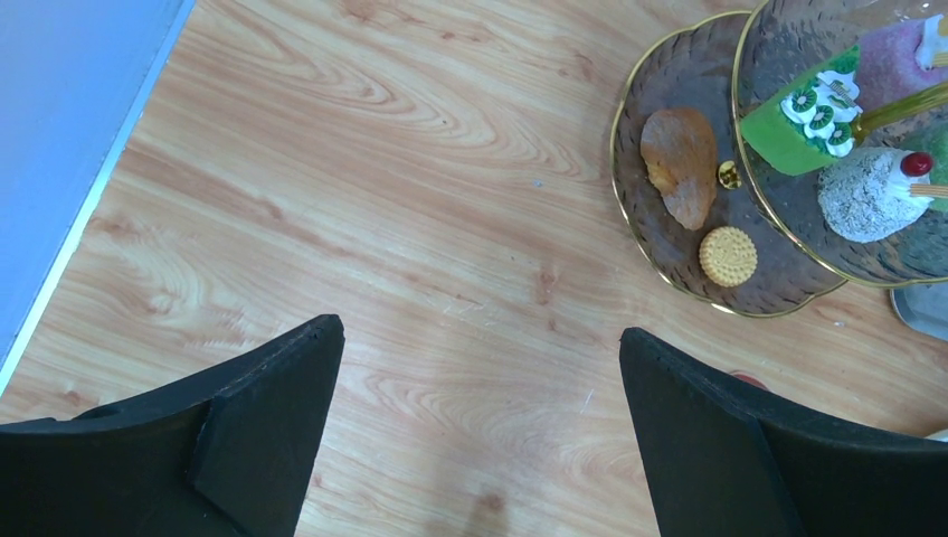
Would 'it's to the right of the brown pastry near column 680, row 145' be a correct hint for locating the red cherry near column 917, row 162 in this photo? Yes.
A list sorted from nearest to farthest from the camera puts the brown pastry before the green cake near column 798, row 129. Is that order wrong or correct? Wrong.
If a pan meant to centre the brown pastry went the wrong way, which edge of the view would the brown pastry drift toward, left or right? Right.
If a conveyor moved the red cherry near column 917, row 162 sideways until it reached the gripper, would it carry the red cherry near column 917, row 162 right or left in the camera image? Left.
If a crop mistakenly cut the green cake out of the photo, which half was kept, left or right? Left.
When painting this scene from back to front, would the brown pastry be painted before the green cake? Yes.
